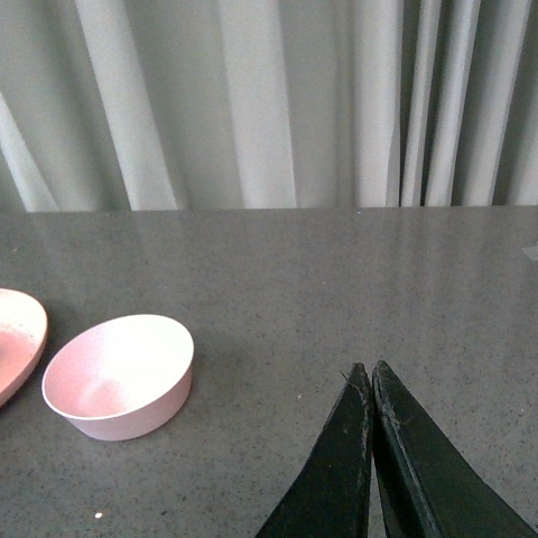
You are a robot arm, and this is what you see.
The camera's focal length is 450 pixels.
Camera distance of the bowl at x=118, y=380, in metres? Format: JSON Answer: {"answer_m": 0.411}
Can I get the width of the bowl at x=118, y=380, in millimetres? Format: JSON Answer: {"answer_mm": 122}
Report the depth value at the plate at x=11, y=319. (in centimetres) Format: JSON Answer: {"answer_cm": 47.8}
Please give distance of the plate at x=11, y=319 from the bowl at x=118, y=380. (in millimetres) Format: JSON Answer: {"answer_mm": 170}
